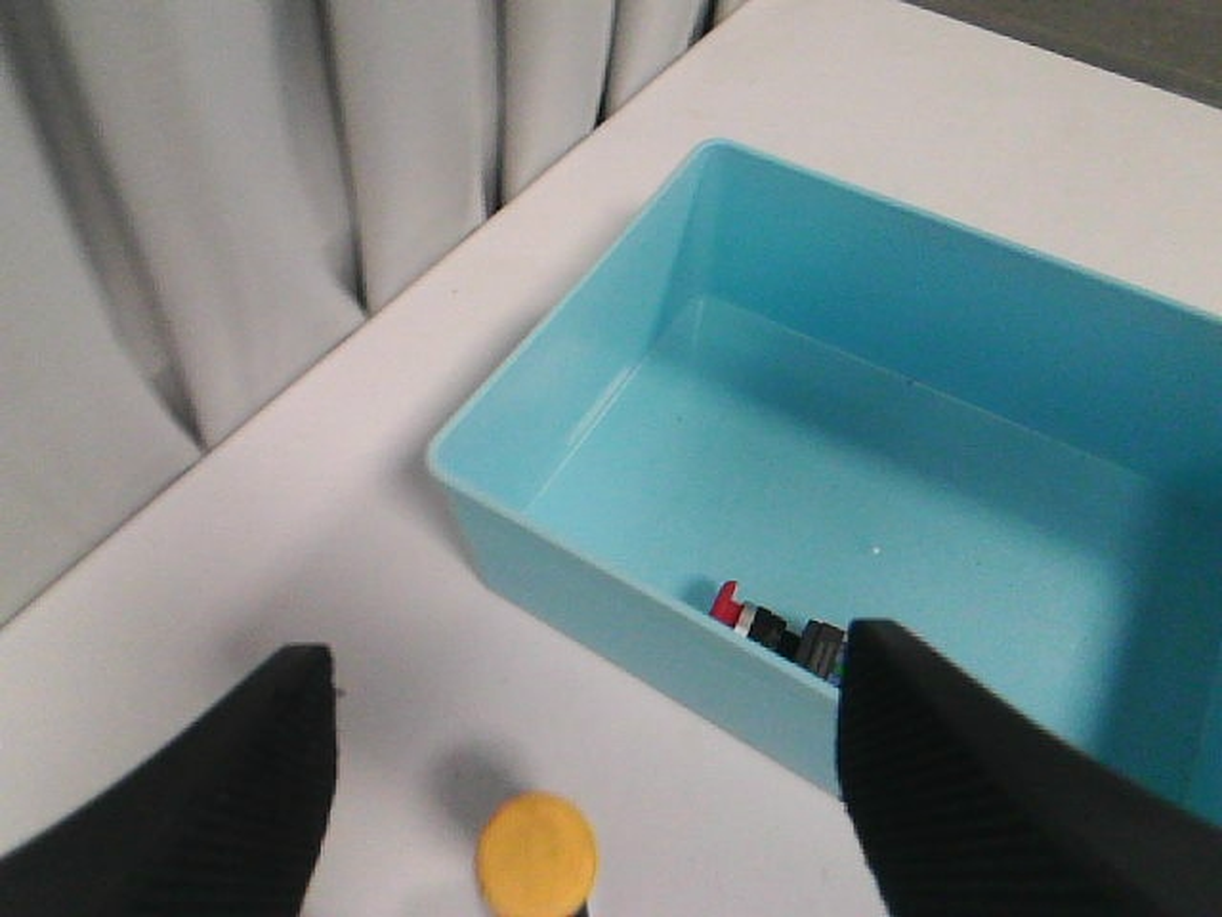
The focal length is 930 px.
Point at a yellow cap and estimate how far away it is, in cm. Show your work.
Position in the image: (537, 858)
Edge pixels: (478, 854), (596, 854)
Size in pixels = 596 - 478 = 118 px
Real size ≈ 3.7 cm
Distance = focal length × real size / size in pixels = 930 × 3.7 / 118 = 29.2 cm
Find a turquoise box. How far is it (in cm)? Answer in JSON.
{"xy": [816, 392], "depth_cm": 49.5}
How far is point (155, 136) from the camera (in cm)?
33.4
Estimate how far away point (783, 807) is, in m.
0.38
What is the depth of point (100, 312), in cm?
36.0
